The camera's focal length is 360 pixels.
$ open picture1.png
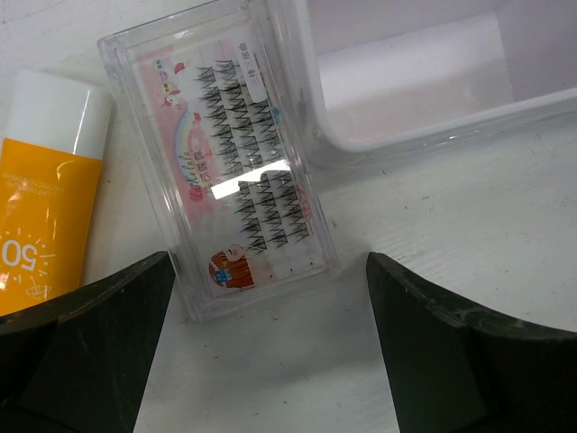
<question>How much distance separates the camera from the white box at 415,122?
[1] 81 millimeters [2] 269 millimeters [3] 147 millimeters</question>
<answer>3</answer>
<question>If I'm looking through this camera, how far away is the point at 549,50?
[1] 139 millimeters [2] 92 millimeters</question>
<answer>1</answer>
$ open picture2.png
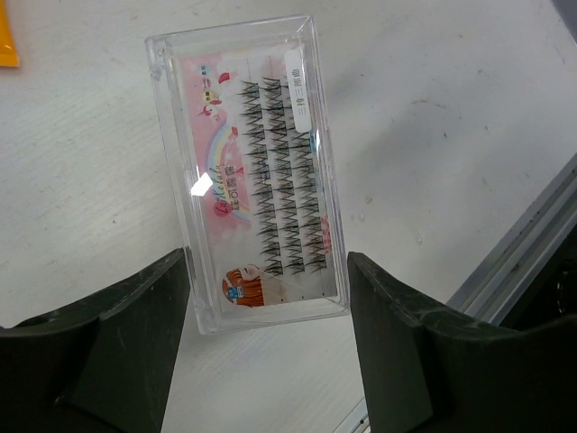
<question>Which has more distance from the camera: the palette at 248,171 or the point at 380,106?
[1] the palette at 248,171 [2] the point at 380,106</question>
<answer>2</answer>
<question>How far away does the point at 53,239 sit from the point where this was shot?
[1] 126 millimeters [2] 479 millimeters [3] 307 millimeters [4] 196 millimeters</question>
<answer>4</answer>
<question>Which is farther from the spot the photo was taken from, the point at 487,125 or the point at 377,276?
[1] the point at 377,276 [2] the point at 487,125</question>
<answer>2</answer>
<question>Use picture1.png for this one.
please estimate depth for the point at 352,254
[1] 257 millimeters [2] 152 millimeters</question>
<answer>2</answer>
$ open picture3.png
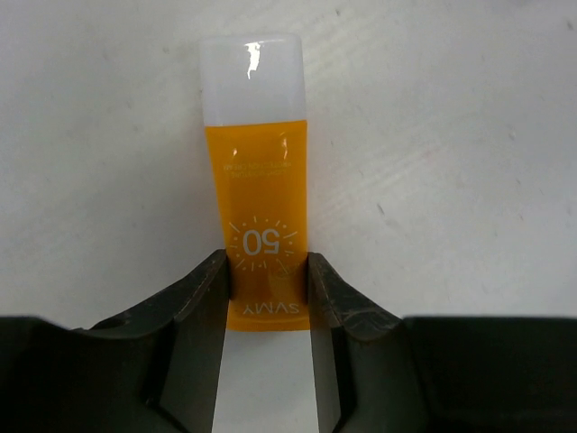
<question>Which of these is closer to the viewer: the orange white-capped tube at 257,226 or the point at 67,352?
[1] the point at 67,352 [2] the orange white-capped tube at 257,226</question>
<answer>1</answer>
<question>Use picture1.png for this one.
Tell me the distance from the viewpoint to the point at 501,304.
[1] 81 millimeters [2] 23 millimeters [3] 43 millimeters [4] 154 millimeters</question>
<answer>4</answer>
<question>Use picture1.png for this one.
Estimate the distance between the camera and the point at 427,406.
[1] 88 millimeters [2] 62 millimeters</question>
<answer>1</answer>
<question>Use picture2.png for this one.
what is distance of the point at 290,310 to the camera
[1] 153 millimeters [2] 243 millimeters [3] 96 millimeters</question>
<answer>1</answer>
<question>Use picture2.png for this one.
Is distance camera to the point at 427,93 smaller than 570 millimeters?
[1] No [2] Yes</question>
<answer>2</answer>
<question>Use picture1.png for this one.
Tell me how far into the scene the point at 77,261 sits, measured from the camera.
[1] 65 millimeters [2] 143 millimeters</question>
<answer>2</answer>
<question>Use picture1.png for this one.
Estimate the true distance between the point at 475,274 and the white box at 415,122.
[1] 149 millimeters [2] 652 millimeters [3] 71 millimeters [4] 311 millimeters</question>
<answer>3</answer>
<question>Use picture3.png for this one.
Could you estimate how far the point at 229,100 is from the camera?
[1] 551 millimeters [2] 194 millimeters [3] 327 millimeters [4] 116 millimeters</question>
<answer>4</answer>
